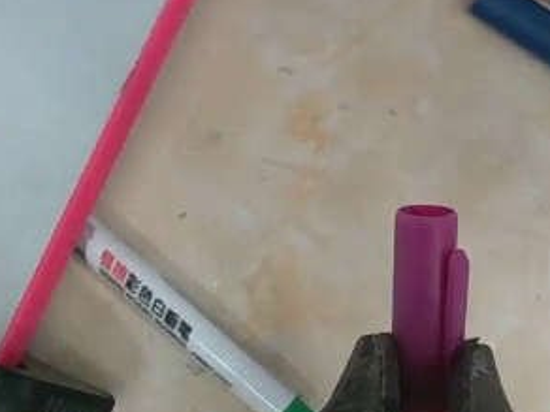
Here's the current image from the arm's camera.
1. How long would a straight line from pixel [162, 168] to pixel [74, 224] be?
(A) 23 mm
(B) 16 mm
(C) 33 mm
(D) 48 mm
C
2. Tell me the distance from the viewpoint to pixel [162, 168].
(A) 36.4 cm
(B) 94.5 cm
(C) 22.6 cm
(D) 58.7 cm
C
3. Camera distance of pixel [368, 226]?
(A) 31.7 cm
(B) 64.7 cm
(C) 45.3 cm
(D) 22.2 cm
D
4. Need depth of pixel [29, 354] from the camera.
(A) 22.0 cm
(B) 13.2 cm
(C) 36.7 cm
A
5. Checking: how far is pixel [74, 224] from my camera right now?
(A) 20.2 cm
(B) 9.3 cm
A
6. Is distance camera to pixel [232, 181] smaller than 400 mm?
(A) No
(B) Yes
B
